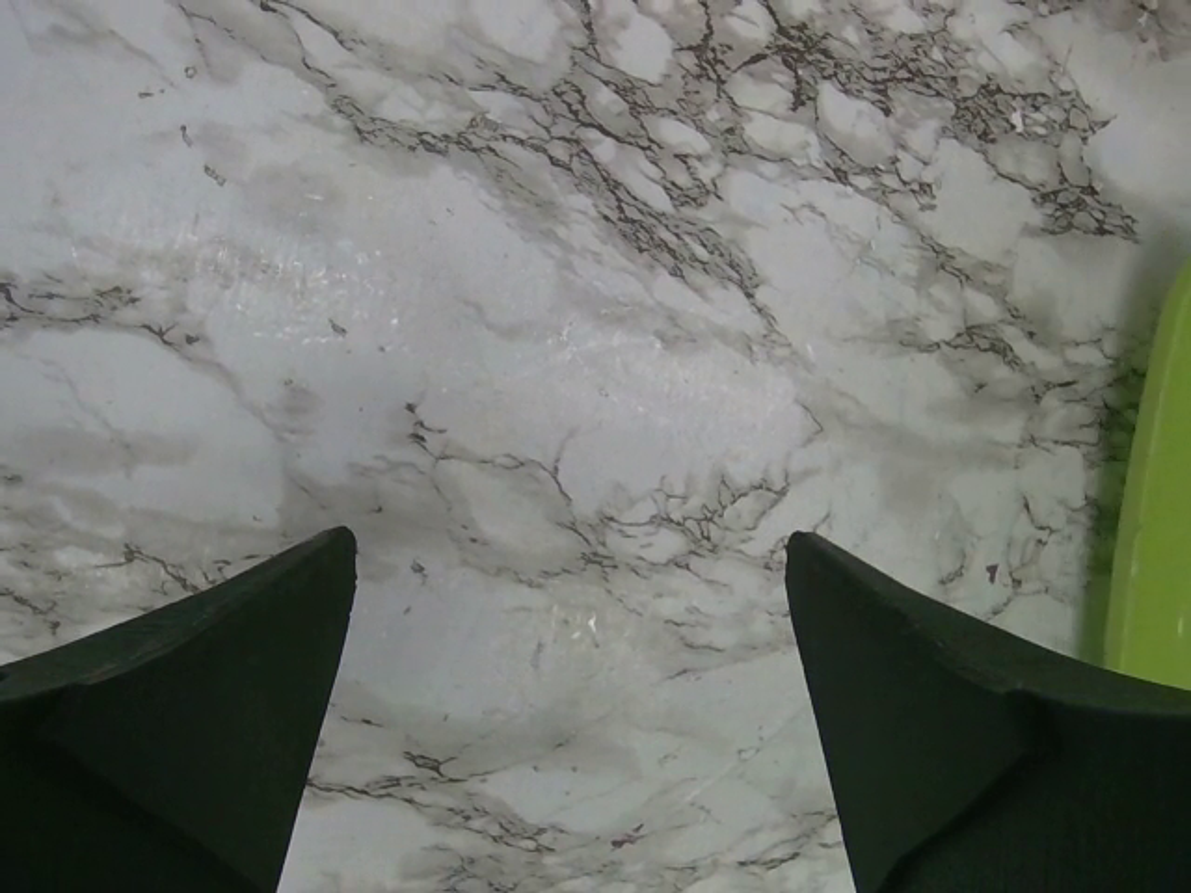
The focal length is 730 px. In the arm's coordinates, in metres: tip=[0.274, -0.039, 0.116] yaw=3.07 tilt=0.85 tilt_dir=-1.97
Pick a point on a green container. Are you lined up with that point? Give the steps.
Green container: pixel (1164, 454)
Where the gripper would land if lowered straight down: (474, 486)
Error right in the picture ≈ 0.292 m
Error up in the picture ≈ 0.004 m
Picture right, in the arm's axes = (cos(yaw), sin(yaw)) = (cos(3.07), sin(3.07)) = (-0.997, 0.072)
Picture up, in the arm's axes = (-sin(yaw), cos(yaw)) = (-0.072, -0.997)
Move = error right · picture right + error up · picture up = 0.292 · (-0.997, 0.072) + 0.004 · (-0.072, -0.997) = (-0.291, 0.017) m
Goal = tip + move = (0.274, -0.039) + (-0.291, 0.017) = (-0.017, -0.022) m
Distance to move = √((-0.291)² + 0.017²) = 0.291 m
Lined up (within 0.02 m)? 0.291 ≥ 0.02, so no
